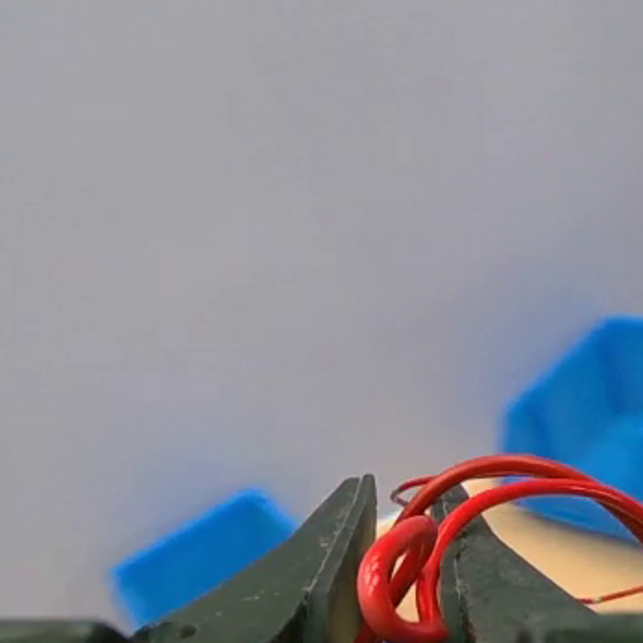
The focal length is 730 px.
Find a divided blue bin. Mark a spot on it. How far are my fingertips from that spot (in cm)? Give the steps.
Where the fingertips would meet: at (401, 490), depth: about 14.9 cm
Divided blue bin: at (180, 568), depth: about 66.1 cm
Ahead = object depth - fingertip depth = 66.1 - 14.9 = 51.2 cm
Right of the fingertips: about -22.4 cm
Down from the fingertips: about 12.7 cm
Total distance = sqrt(ahead^2 + right^2 + down^2) = sqrt(51.2^2 + (-22.4)^2 + 12.7^2) = 57.3 cm
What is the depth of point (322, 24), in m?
0.577
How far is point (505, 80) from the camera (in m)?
0.654
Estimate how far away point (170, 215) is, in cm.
58.8
